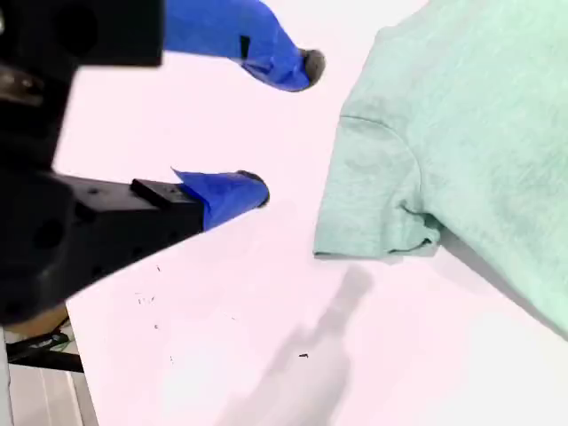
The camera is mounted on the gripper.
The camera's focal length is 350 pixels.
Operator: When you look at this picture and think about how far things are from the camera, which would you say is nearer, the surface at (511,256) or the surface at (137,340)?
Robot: the surface at (511,256)
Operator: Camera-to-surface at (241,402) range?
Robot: around 17.5 centimeters
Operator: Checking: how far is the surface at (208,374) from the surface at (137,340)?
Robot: around 7.6 centimeters
